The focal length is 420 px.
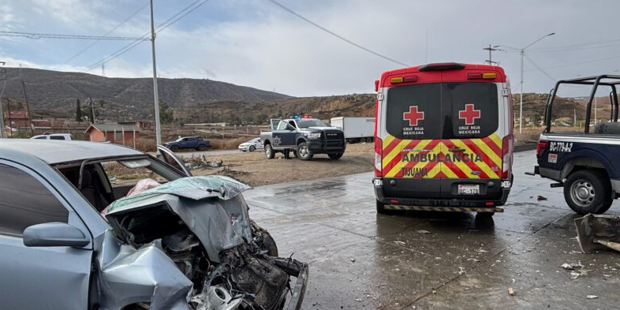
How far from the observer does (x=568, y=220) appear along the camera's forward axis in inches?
280

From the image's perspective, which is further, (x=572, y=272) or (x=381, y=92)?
(x=381, y=92)

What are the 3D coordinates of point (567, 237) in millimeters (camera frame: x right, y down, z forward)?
(3833, 1220, 6084)

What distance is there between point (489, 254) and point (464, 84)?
2470 mm

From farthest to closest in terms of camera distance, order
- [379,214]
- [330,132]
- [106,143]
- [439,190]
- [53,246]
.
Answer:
[330,132] > [379,214] > [439,190] > [106,143] > [53,246]

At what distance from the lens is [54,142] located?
345 cm

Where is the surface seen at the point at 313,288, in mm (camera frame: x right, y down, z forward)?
(41, 1387, 4341)

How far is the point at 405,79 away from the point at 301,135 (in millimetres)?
13001

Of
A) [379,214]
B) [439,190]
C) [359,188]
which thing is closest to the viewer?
[439,190]

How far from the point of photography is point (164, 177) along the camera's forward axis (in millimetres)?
4163

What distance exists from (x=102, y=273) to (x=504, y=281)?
153 inches

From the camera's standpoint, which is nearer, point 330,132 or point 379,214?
point 379,214

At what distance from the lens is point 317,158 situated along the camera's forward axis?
20.3m

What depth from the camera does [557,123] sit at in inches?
2274

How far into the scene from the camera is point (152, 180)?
156 inches

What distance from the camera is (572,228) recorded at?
6586 mm

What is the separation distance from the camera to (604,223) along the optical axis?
538 cm

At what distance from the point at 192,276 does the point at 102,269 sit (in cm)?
54

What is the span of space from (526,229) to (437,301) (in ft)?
11.3

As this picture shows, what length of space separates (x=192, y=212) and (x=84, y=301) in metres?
0.80

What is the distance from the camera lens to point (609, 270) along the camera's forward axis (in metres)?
4.65

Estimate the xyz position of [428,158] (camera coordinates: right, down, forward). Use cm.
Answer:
(179, 6, 627)

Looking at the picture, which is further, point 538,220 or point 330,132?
point 330,132
